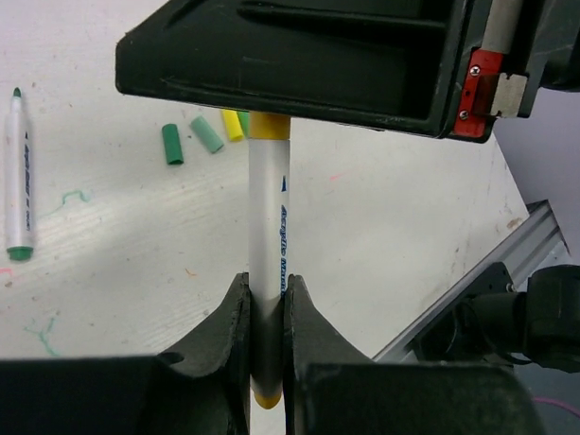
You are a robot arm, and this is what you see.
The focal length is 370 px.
The point at <463, 328> appears at a camera distance of 38.8 cm.
The range from the camera to the point at <35, 110> is 25.1 cm.
The 3D distance between the yellow cap at <270, 126> and the point at <455, 229> comes to 41.4 cm.
The camera sees the yellow cap at <270, 126> at a depth of 10.4 cm.
Measured from the camera, the point at <263, 280> is 11.4 cm away.
From where the picture was taken, the point at <109, 13> is about 29.4 cm away.
